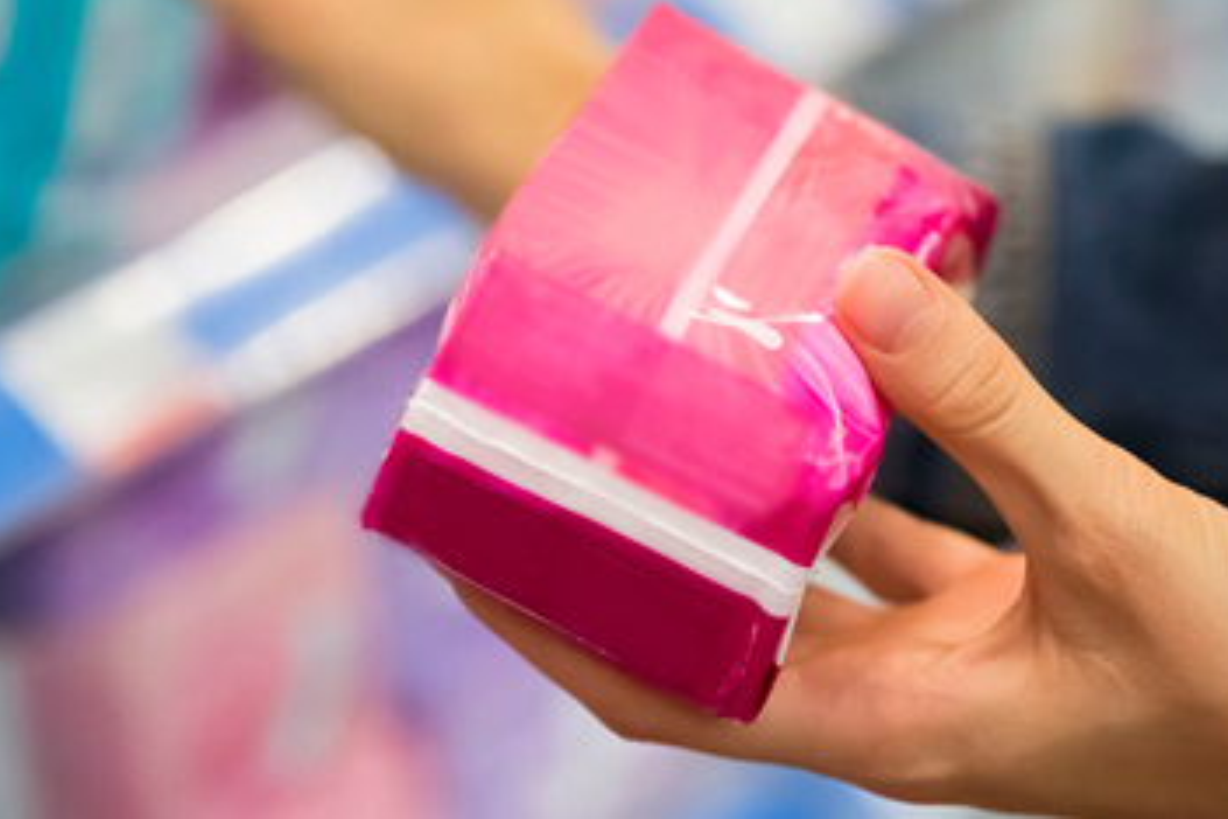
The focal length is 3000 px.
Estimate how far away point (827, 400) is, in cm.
64.6
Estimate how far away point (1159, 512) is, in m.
0.653
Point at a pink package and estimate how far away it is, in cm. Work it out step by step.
Position in the image: (669, 362)
Edge pixels: (558, 628), (781, 75)
Span in pixels = sqrt((781 - 558)^2 + (628 - 75)^2) = 596 px
Actual span: about 13.0 cm
Depth = focal length * actual span / span in pixels = 3000 * 13.0 / 596 = 65.4 cm
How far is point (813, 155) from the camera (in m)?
0.700
